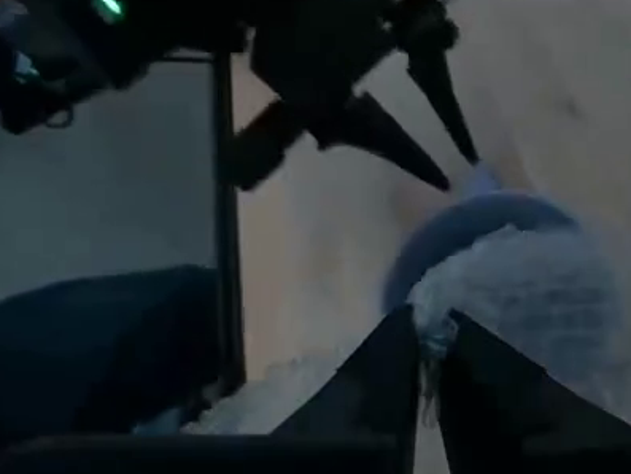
Distance of point (568, 5) from the lens? I need it in centimeters.
About 33.1 centimeters.
Distance of point (139, 372) from the lens? I need it in centimeters.
60.6 centimeters from the camera.
Depth of point (250, 93) from the viewer? I need it in centimeters.
Point (250, 93) sits about 44.6 centimeters away.
